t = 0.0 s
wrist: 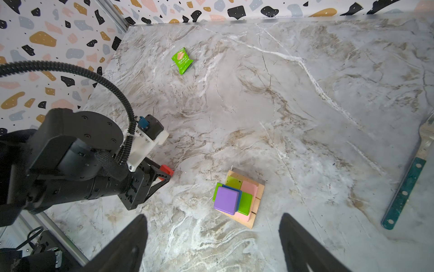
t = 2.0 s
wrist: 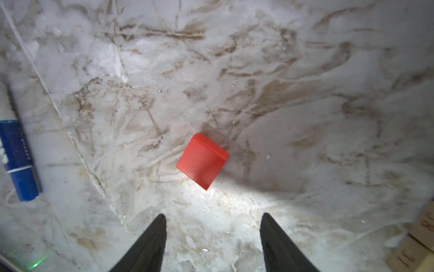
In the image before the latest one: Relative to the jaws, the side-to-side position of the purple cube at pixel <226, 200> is 0.020 meters right.
